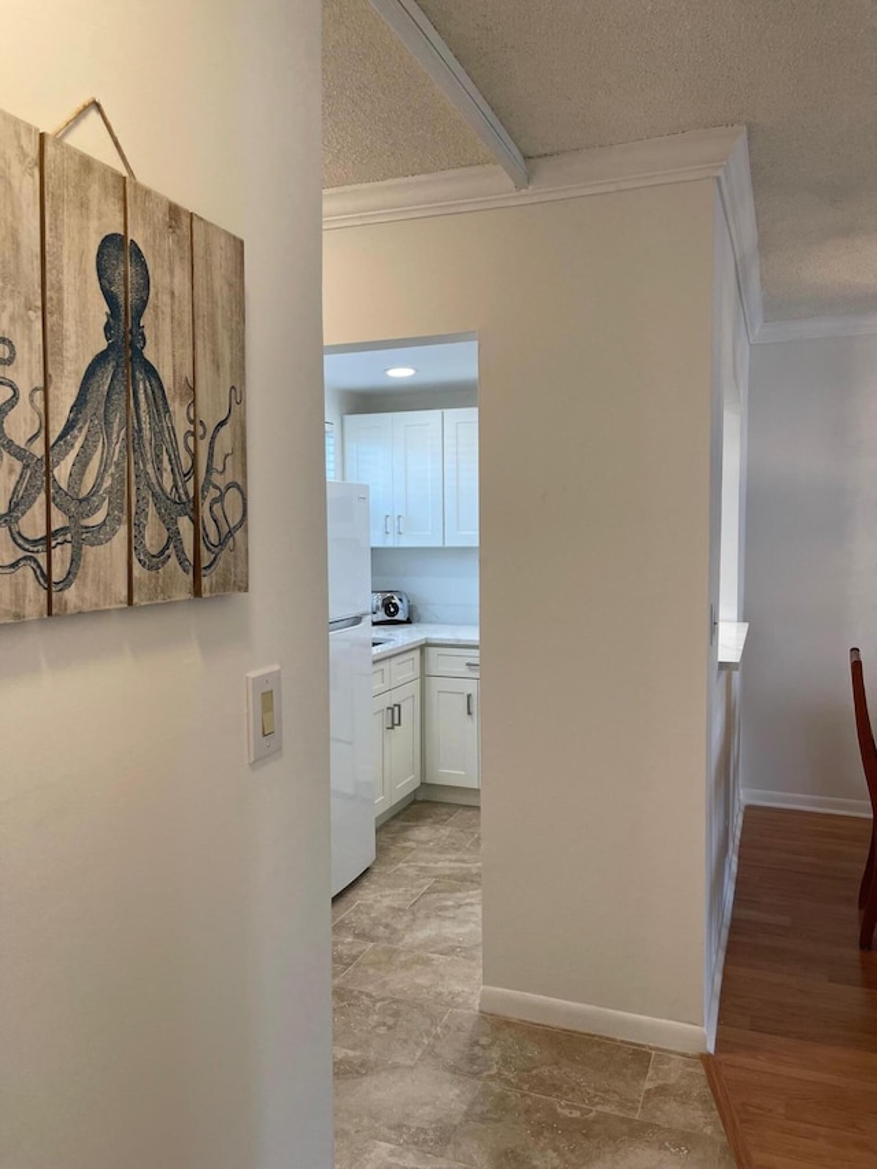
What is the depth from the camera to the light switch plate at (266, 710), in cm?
114.8
